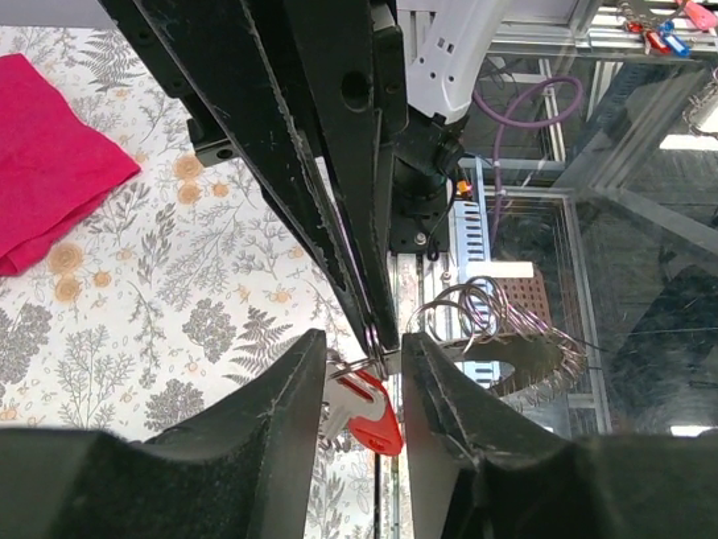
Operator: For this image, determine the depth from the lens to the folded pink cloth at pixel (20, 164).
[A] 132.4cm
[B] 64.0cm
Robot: [B]
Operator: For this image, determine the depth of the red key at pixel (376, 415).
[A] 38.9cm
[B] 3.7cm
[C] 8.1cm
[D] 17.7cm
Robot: [D]
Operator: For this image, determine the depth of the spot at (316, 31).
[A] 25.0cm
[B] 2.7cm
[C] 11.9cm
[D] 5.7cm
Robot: [C]
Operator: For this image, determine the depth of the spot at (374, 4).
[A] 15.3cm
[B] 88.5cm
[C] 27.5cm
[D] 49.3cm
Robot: [A]
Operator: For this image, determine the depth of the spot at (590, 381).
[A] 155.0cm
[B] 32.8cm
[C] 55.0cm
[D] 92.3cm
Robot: [C]
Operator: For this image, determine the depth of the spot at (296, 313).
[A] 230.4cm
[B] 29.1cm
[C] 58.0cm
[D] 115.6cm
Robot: [C]
